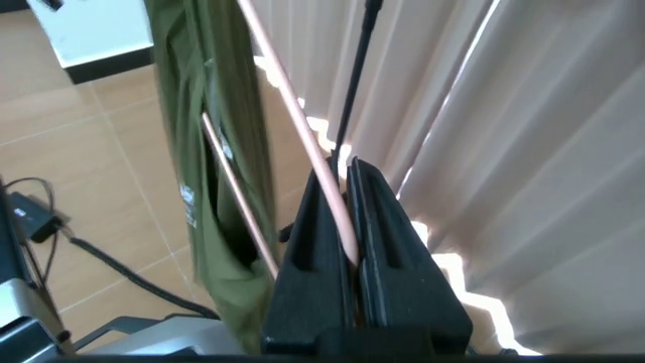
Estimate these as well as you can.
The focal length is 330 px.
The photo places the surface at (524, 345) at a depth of 0.985 metres.
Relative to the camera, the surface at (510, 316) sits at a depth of 1.031 metres.
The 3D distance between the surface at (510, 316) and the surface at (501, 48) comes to 0.820 metres.
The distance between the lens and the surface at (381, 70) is 0.952 metres.
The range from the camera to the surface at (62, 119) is 1.364 metres.
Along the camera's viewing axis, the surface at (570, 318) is 0.910 metres out.
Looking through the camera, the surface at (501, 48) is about 0.668 metres away.
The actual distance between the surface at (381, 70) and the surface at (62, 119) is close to 1.332 metres.
